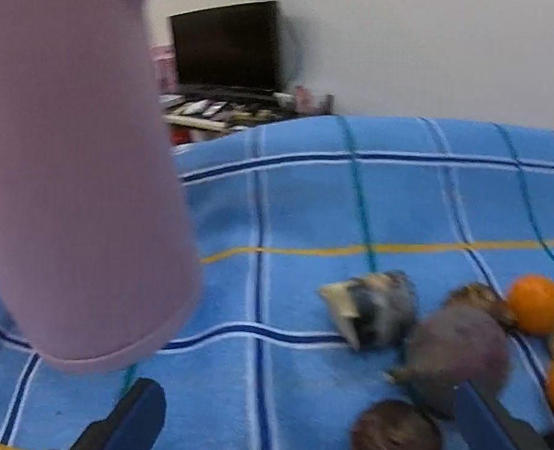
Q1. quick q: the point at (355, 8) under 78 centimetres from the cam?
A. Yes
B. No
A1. B.

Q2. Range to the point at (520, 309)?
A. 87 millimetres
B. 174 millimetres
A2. B.

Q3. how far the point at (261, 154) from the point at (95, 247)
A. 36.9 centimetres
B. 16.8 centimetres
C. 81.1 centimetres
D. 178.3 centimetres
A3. B.

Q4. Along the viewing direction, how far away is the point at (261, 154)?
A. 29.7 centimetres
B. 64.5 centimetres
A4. A.

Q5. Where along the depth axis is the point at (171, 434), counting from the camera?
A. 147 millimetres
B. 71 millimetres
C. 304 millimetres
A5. A.

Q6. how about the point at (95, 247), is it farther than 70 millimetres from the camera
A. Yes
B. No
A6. A.

